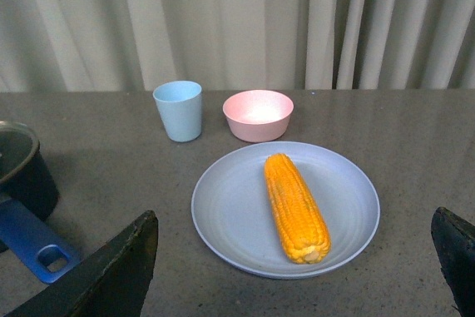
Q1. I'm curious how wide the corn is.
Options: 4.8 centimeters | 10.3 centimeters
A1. 4.8 centimeters

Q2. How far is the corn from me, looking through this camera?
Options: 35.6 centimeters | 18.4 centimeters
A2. 35.6 centimeters

